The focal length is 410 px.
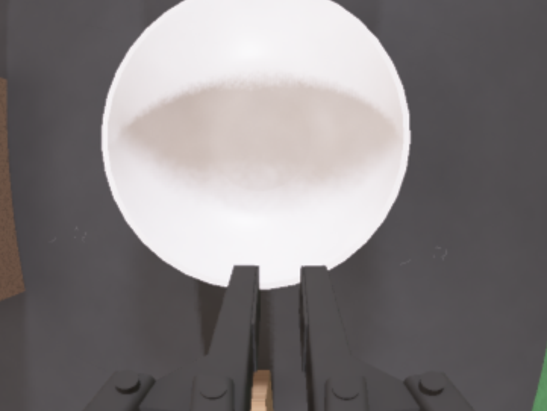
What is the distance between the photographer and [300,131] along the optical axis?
24.1 cm

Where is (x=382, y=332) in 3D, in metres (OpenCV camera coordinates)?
(0.069, 0.082, 0.249)

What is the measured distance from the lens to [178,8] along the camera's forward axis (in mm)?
189

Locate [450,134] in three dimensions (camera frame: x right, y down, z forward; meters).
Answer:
(0.112, -0.044, 0.240)

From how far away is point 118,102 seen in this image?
7.87 inches

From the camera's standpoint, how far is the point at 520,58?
9.20 inches

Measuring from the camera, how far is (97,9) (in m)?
0.248

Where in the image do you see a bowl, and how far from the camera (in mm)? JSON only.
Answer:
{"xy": [255, 134], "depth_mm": 243}

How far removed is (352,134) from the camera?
228 mm

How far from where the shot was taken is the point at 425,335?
0.248m

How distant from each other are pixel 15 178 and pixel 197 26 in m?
0.173

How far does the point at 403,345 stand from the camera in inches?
9.81
